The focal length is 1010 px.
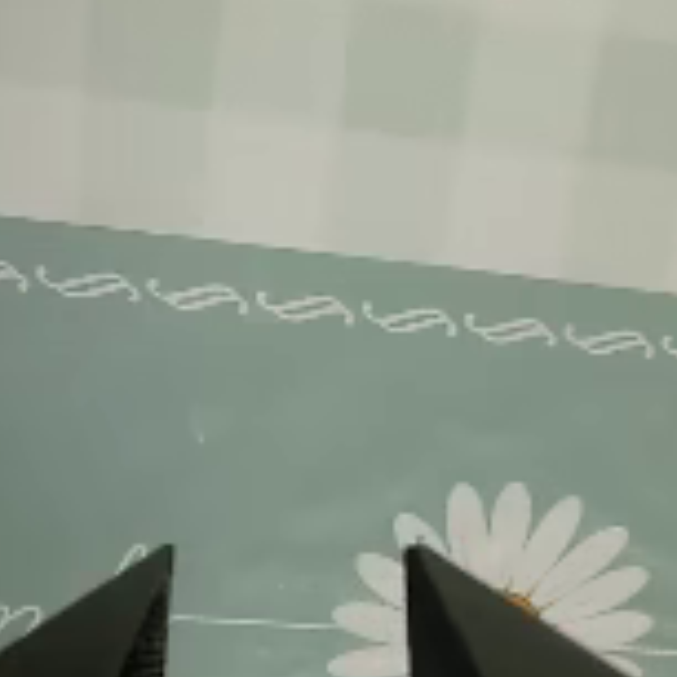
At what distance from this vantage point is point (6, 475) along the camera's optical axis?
0.335 meters

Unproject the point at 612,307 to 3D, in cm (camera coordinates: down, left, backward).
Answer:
(-1.1, -9.5, -35.8)

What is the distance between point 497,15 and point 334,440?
14.9 centimetres

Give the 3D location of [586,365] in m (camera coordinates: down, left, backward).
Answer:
(0.009, -0.086, -0.360)

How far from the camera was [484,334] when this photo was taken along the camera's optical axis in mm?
352

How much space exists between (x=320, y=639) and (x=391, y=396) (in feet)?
0.309

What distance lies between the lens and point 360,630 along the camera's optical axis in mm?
368

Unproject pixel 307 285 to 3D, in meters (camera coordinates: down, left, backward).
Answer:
(-0.018, 0.010, -0.339)

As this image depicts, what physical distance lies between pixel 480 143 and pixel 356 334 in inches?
2.93

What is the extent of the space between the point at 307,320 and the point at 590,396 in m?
0.105

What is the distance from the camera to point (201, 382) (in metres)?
0.340

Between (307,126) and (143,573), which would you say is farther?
(307,126)

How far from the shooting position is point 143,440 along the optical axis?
34.0 centimetres

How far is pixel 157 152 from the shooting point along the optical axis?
0.322 m

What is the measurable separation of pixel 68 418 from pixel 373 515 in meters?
0.112

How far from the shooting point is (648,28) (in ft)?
1.112

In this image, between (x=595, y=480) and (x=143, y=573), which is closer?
(x=143, y=573)

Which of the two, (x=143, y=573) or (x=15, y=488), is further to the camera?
(x=15, y=488)

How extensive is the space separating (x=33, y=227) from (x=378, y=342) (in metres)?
0.120

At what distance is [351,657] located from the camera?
370 millimetres

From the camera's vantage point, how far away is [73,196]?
0.320m
